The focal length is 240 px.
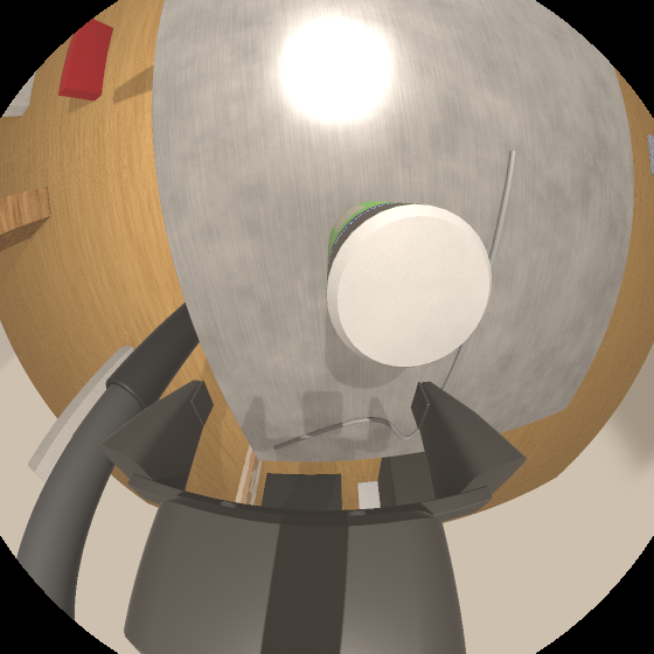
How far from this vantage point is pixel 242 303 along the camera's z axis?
0.211 metres

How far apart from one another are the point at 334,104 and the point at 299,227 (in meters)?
0.106

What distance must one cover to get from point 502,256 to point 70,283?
1824mm

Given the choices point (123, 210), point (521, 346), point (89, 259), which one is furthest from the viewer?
point (89, 259)

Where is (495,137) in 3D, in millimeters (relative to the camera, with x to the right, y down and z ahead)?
(147, -165, 126)

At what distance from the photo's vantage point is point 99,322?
965 millimetres

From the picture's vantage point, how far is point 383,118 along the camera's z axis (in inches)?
5.18

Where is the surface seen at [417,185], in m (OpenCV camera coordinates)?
(0.071, -0.112, 0.158)

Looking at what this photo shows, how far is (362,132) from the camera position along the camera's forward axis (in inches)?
5.46

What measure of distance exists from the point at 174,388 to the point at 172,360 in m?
1.065

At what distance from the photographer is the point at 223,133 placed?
0.446 feet

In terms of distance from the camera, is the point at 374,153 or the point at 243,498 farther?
the point at 243,498

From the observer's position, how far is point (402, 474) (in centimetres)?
106.9

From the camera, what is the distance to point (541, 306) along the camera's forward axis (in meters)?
0.205

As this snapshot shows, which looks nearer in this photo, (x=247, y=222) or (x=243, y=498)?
(x=247, y=222)

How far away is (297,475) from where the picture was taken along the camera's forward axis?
159.9 cm

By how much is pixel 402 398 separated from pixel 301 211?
0.229 m

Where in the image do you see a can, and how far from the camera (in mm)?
(405, 282), 86 mm
